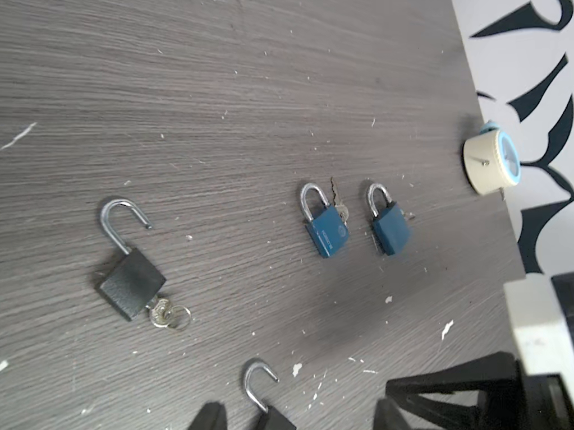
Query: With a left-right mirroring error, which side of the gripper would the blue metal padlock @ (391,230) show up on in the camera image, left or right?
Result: left
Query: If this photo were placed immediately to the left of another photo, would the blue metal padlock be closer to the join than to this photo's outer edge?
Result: yes
